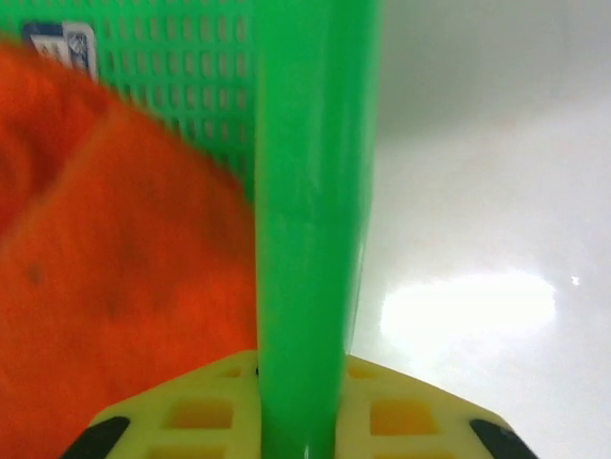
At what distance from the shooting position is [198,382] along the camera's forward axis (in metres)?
0.074

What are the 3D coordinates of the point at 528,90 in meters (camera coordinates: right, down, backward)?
(0.068, -0.043, -0.129)

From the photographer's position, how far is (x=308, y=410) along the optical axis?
65mm

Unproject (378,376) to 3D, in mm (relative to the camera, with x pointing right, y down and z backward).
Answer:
(13, 27, -78)

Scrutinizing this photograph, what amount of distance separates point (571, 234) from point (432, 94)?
0.065 m

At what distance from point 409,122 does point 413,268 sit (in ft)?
0.176

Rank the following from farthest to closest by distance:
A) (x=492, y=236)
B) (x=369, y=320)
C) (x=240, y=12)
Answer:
(x=369, y=320) > (x=492, y=236) > (x=240, y=12)

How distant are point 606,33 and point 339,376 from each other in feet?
0.405

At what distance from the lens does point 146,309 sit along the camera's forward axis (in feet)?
0.446

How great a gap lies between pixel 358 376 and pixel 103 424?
0.146ft

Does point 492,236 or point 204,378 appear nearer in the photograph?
point 204,378

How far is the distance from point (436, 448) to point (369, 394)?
15mm

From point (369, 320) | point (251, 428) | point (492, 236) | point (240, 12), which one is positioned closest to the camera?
point (251, 428)

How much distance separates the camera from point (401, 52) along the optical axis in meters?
0.134

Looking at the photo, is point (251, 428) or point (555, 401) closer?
point (251, 428)

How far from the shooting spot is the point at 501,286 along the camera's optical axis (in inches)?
5.98

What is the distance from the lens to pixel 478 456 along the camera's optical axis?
5.6cm

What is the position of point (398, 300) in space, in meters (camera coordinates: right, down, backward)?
(0.036, 0.028, -0.164)

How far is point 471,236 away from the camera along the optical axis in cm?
14.9

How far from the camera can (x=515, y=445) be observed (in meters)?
0.058

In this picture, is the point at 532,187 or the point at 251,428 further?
the point at 532,187

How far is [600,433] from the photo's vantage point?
162 millimetres
